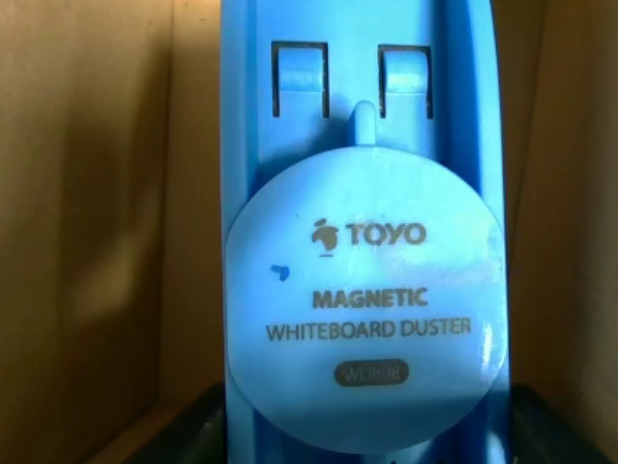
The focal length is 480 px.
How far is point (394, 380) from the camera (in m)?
0.075
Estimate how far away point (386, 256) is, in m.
0.075
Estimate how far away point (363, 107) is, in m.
0.078
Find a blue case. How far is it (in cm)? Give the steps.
Pixel: (368, 324)
Endpoints: (225, 245), (505, 239)
Apparent size = √((505 - 225)² + (245 - 239)²) = 280 px
True size ≈ 4.4 cm
Distance = focal length · true size / apparent size = 480 · 4.4 / 280 = 7.5 cm
